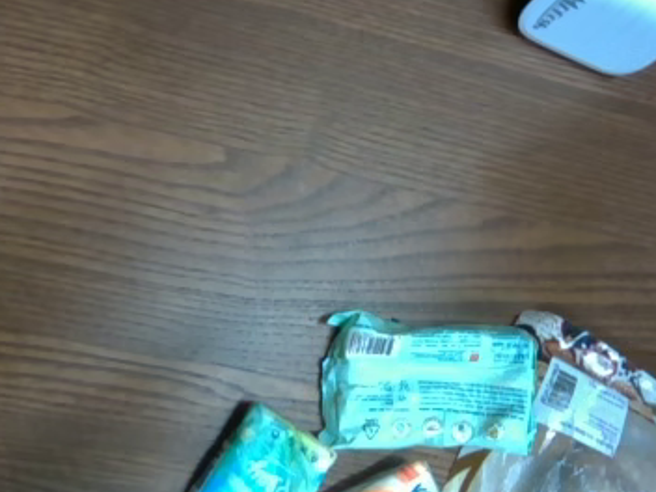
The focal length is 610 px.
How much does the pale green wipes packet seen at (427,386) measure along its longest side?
~11.5 centimetres
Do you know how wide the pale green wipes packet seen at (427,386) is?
~6.5 centimetres
